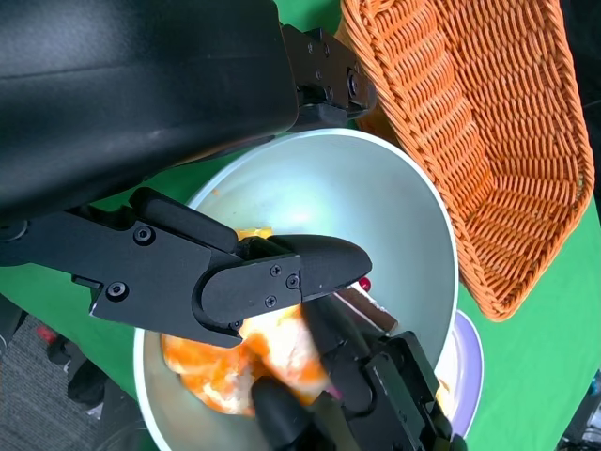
How far is the point at (353, 100) from where the picture was taken?
a: 0.25 metres
b: 0.13 metres
c: 0.07 metres
Answer: b
How far is the bowl at (441, 244) from where the picture was taken?
a: 0.12 metres
b: 0.23 metres
c: 0.06 metres
Answer: b
How far is the point at (442, 132) from where the picture was taken?
a: 1.28 metres
b: 0.35 metres
c: 0.18 metres
d: 0.67 metres
Answer: b
How far is the point at (526, 349) from where the picture was taken?
a: 0.25 metres
b: 1.99 metres
c: 0.50 metres
d: 0.99 metres
Answer: c
How far is the point at (453, 243) from where the picture was taken?
a: 1.03 metres
b: 0.62 metres
c: 0.37 metres
d: 0.23 metres
Answer: d
How far is the point at (250, 59) from where the picture was taken?
a: 0.07 metres
b: 0.04 metres
Answer: a
does the camera sit more than 0.7 metres from the point at (516, 27)
a: Yes
b: No
Answer: b
Tell me the distance from the viewpoint to the point at (586, 37).
a: 0.69 metres
b: 0.39 metres
Answer: a
